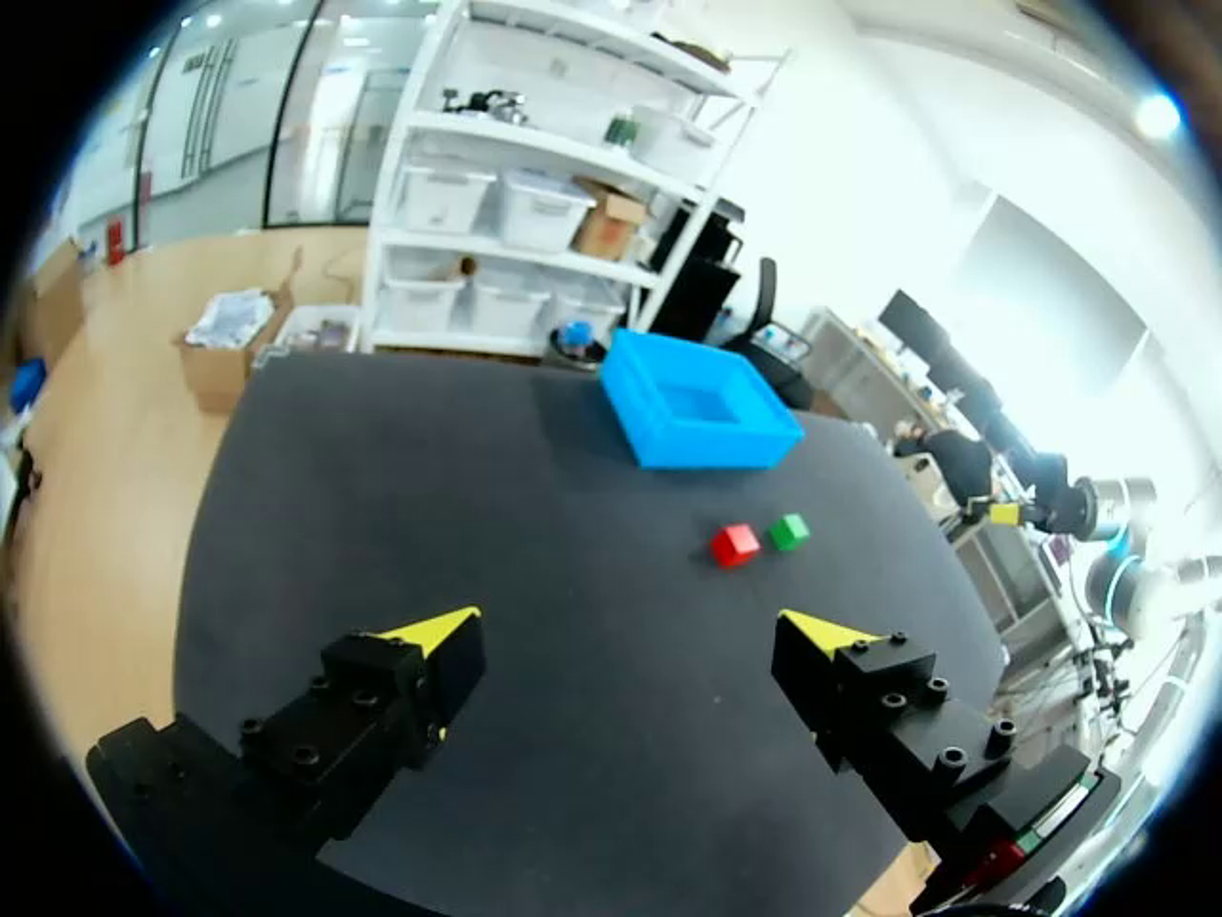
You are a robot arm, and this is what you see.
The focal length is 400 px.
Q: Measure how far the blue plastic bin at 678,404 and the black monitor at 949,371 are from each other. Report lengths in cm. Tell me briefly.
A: It comes to 291.5 cm.
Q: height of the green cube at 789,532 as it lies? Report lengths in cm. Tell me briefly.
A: I'd say 2.7 cm.
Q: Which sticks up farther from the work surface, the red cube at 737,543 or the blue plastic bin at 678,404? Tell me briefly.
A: The blue plastic bin is taller.
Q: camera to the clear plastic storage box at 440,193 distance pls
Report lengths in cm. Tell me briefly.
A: Around 93.3 cm.
